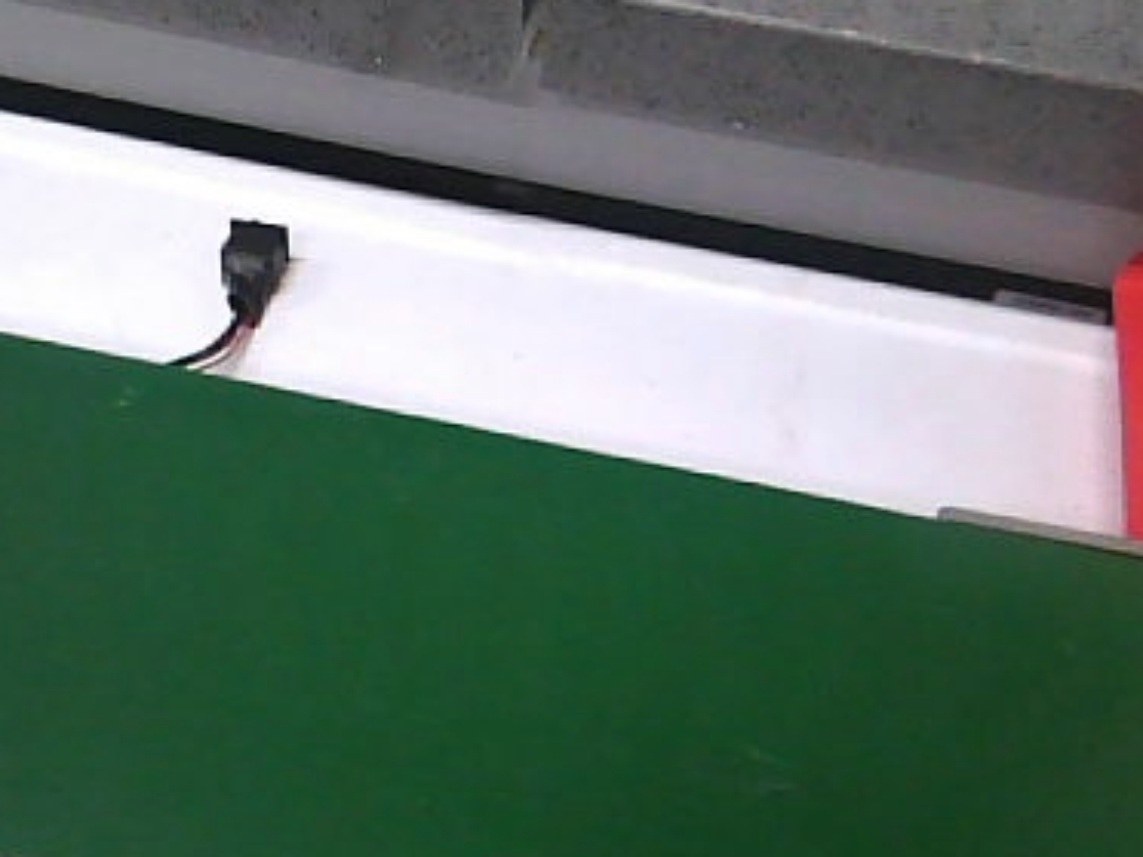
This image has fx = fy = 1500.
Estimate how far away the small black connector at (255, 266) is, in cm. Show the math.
Real span ≈ 3.7 cm
Edge pixels: (255, 222), (255, 327)
Apparent span = 327 - 222 = 105 px
Distance from the camera = focal length * real span / apparent span = 1500 * 3.7 / 105 = 52.9 cm
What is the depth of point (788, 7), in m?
0.457
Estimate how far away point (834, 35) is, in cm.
45.0
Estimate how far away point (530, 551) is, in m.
0.359
